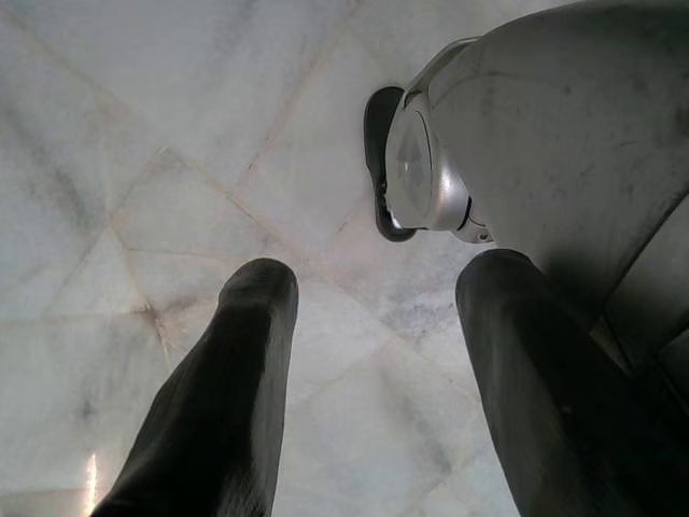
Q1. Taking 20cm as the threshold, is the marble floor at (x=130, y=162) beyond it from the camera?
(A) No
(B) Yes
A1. (B) Yes

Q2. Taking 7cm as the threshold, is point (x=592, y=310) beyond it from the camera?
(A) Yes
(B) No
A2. (A) Yes

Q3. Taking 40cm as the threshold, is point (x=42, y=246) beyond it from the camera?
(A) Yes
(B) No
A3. (A) Yes

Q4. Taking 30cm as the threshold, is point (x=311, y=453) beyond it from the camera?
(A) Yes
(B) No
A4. (A) Yes

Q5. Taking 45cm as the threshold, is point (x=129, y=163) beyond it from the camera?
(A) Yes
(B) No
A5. (A) Yes

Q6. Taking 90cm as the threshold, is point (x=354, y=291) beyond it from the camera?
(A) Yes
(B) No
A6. (B) No

